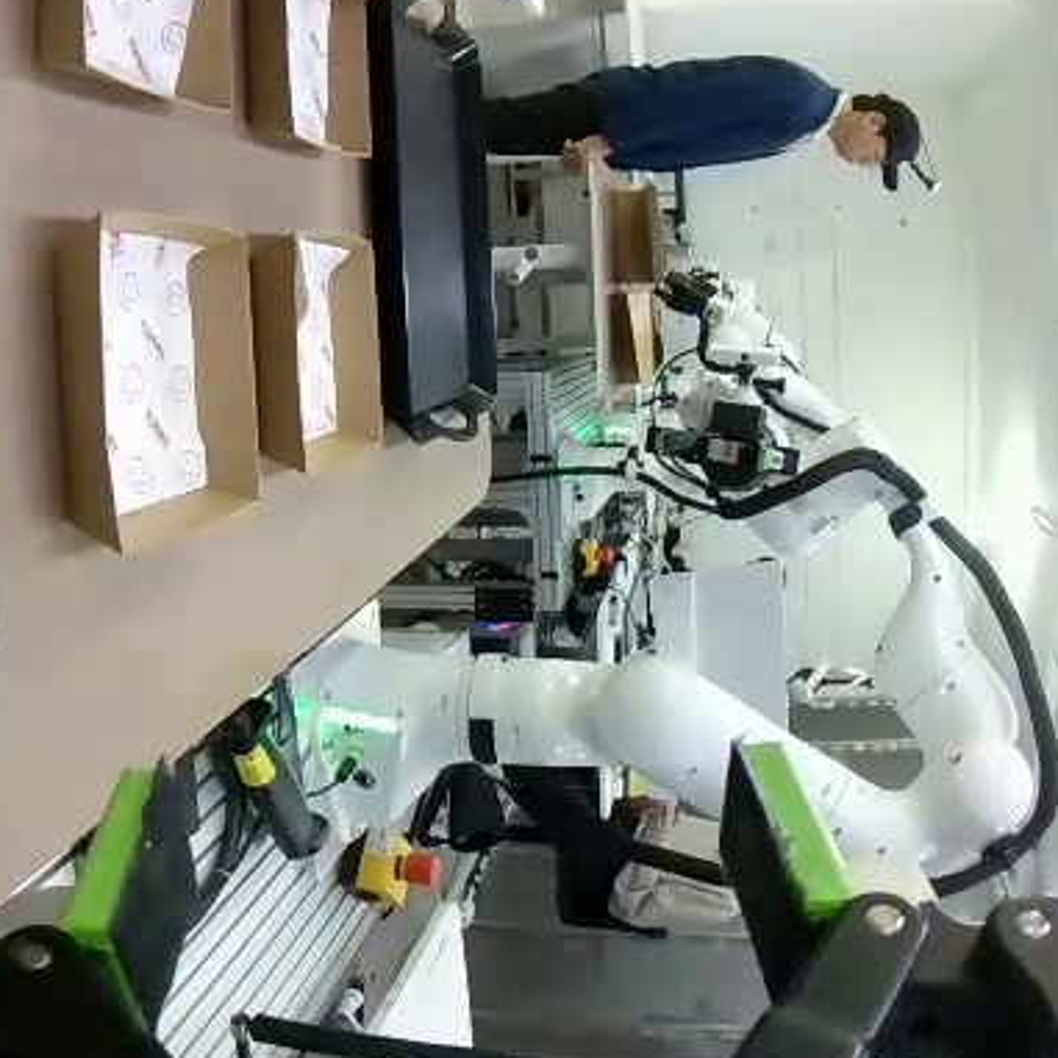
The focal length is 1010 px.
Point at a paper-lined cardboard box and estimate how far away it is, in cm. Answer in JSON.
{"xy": [351, 415], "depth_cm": 71.9}
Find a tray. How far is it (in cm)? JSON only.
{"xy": [426, 81], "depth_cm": 87.5}
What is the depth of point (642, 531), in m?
3.024
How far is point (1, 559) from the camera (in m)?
0.375
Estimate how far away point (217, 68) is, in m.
0.535
